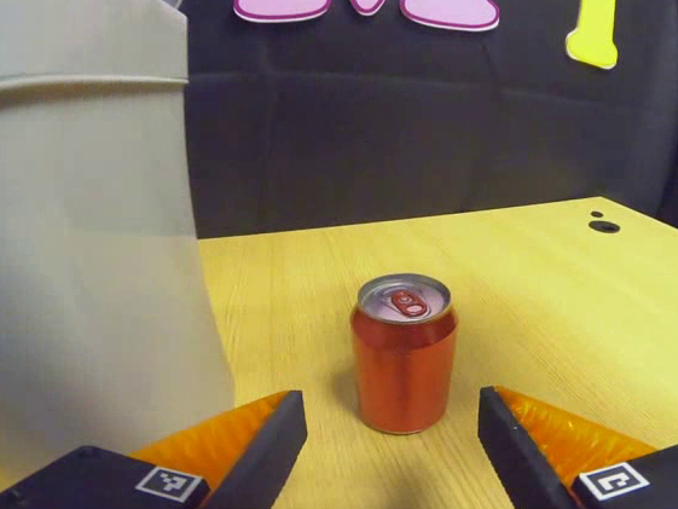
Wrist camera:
(1) Pick the farther one: the spot at pixel (105, 110) or the spot at pixel (369, 181). Answer in JSON.
Solution: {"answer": "spot at pixel (369, 181)"}
(2) Measure the spot at pixel (585, 269) to the spot at pixel (467, 119), straight line. In millimetres, please. No need to be exact. Answer in JSON.
Solution: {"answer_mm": 299}
(3) Which is further into the scene, the spot at pixel (585, 269) or the spot at pixel (467, 119)? Answer in JSON.
Solution: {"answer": "spot at pixel (467, 119)"}
(4) Find the distance between the spot at pixel (426, 455) and the camera. In millimetres, please. No need to be exact. Answer in JSON.
Solution: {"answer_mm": 230}
(5) What's the depth to the spot at pixel (590, 119)? In millimetres, please. No need to be exact. Answer in JSON.
Solution: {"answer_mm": 545}
